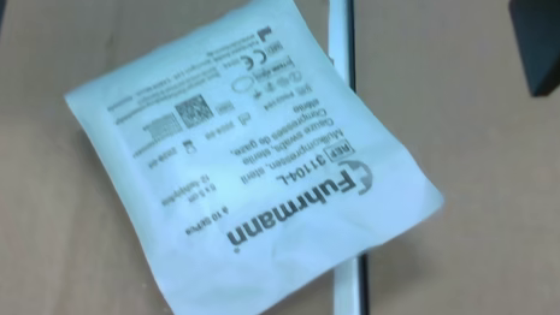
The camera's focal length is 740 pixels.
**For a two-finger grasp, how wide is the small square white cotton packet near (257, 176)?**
roughly 2.8in

